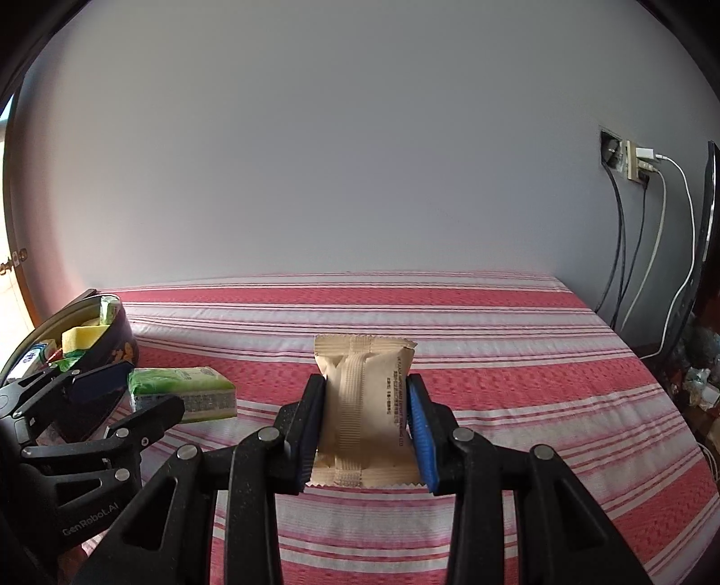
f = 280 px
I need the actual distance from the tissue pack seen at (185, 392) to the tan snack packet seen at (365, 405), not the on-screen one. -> Approx. 11.1 centimeters
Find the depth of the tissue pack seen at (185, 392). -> Approx. 13.2 centimeters
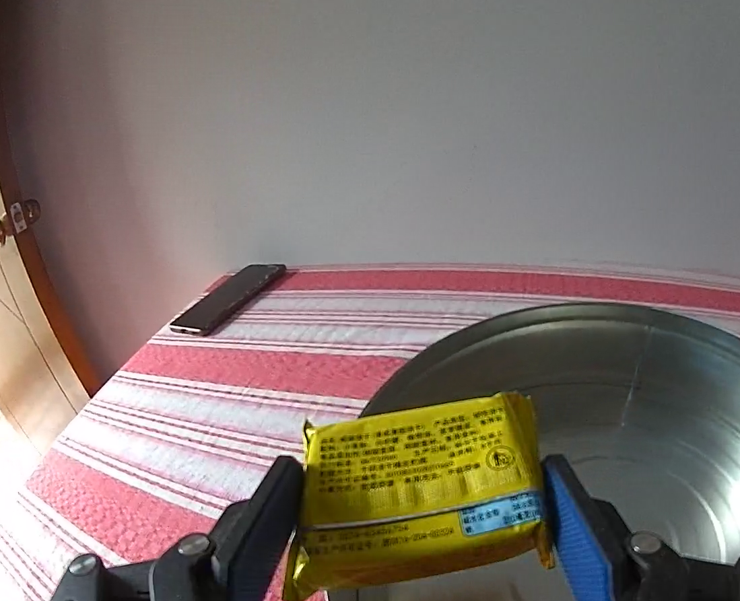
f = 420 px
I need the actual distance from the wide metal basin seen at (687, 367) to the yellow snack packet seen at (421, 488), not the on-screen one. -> Approx. 19.8 centimeters
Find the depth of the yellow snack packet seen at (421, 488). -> Approx. 9.1 centimeters
